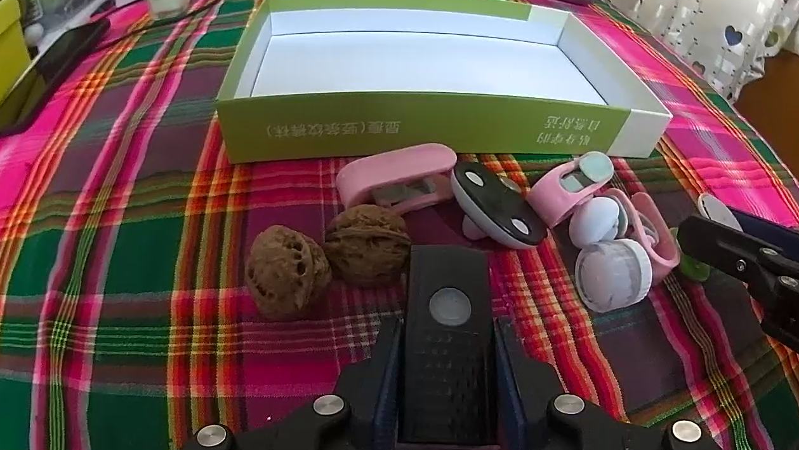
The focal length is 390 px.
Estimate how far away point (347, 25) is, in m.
0.252
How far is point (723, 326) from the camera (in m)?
0.152
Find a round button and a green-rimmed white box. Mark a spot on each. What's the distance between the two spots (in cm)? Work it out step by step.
Round button: pixel (448, 307), depth ≈ 11.5 cm
Green-rimmed white box: pixel (328, 72), depth ≈ 21.9 cm
Difference in the image plane ≈ 14.0 cm
Depth difference = 21.9 - 11.5 = 10.4 cm
Straight-line distance = sqrt(difference in the image plane^2 + depth difference^2) = sqrt(14.0^2 + 10.4^2) = 17.4 cm
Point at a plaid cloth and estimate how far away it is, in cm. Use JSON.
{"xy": [162, 349], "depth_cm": 10.7}
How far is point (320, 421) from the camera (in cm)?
7.2
